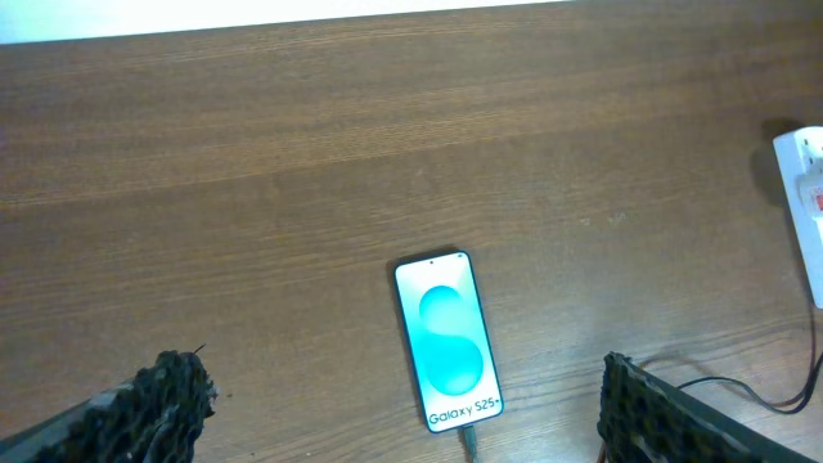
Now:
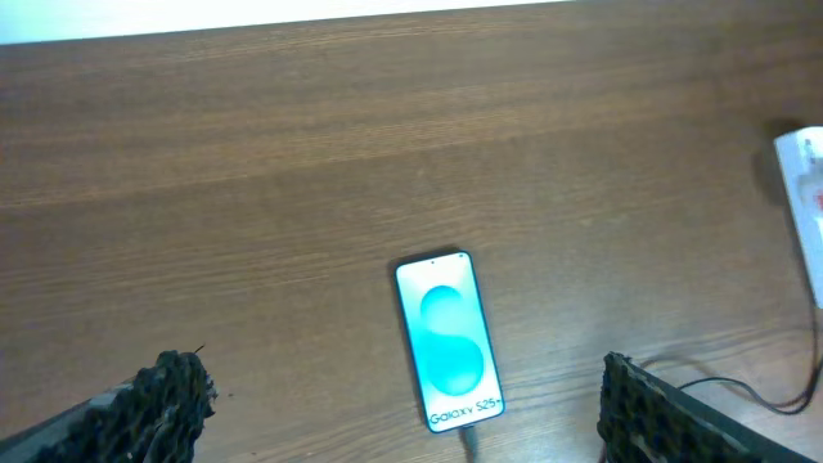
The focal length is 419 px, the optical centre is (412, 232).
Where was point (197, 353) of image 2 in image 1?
[197, 353]
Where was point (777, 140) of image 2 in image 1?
[776, 140]
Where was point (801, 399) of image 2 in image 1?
[800, 398]
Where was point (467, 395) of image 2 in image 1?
[466, 395]
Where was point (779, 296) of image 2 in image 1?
[778, 295]
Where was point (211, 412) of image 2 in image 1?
[211, 412]
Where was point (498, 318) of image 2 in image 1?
[497, 318]
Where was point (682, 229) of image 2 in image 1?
[680, 229]
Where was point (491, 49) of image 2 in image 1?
[490, 49]
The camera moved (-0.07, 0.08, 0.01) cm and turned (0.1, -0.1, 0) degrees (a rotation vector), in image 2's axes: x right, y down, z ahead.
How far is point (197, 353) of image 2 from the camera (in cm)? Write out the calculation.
Same point in image 1: (197, 353)
Lens distortion: small
Without the rotation = (197, 353) rotated by (-0.1, 0.1, 0) degrees = (198, 354)
Shift in x = 198 − 197 = 1 px, too small to triangulate
Depth ≈ 35.9 cm
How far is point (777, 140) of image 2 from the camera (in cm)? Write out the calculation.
Same point in image 1: (776, 140)
Lens distortion: small
Without the rotation = (776, 140) rotated by (-0.1, 0.1, 0) degrees = (777, 141)
Shift in y = 141 − 140 = 1 px, too small to triangulate
Depth ≈ 48.9 cm
